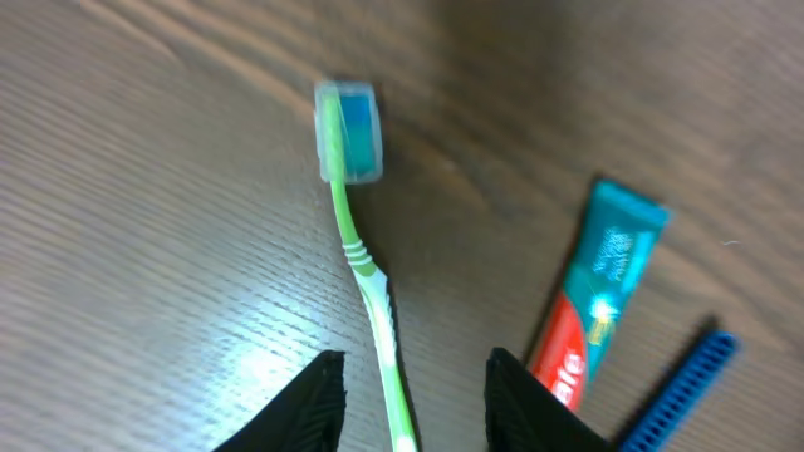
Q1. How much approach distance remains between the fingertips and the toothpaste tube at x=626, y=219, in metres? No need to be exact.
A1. 0.08 metres.

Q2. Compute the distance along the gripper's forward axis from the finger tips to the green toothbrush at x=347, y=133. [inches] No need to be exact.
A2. 3 inches.

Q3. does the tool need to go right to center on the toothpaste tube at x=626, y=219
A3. Yes.

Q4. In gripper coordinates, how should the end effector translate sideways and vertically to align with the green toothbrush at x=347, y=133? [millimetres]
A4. 20 millimetres to the left, 37 millimetres up.

